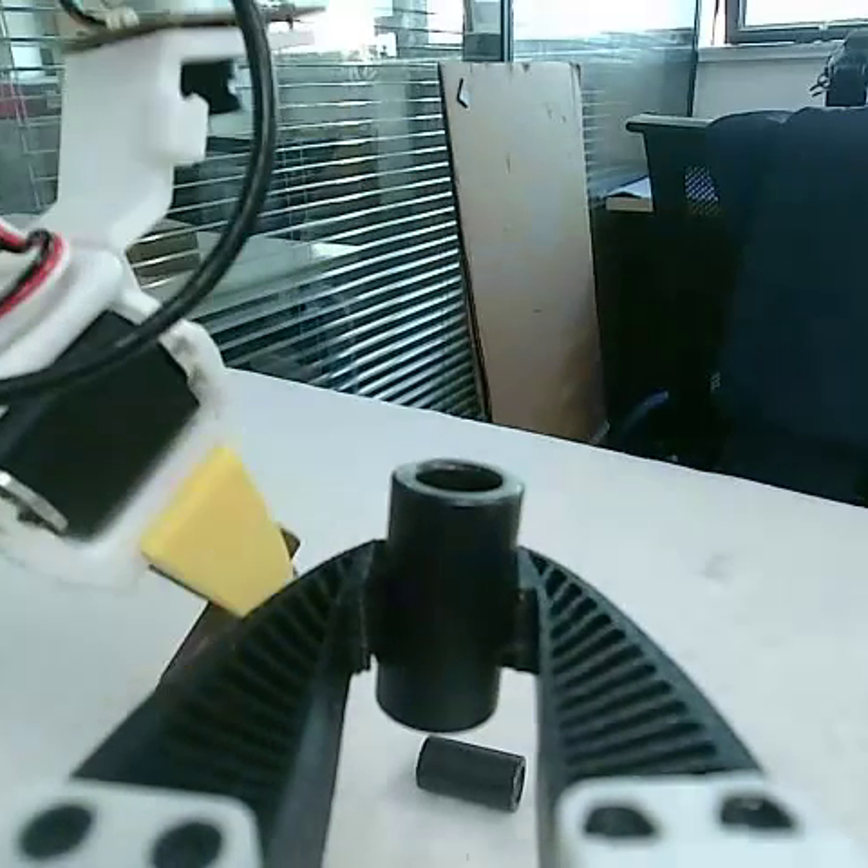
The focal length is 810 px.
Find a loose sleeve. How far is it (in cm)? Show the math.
Location: (467, 773)
Edges: (419, 760), (524, 787)
Apparent span = √((524 - 419)² + (787 - 760)²) = 108 px
True span ≈ 3.5 cm
Depth = focal length × true span / apparent span = 810 × 3.5 / 108 = 26.2 cm
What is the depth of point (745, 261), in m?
0.55
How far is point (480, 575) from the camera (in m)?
0.12
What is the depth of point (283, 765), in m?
0.08
